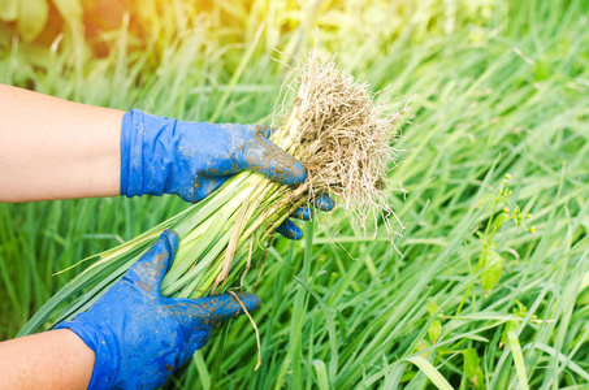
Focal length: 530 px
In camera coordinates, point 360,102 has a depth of 482 millimeters.
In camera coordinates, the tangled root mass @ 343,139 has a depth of 477 millimeters.
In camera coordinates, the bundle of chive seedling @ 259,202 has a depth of 482 millimeters.
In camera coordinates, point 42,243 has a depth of 665 millimeters.
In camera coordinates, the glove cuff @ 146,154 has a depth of 507 millimeters.
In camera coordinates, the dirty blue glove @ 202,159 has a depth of 501 millimeters.
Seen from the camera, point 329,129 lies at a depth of 476 millimeters.
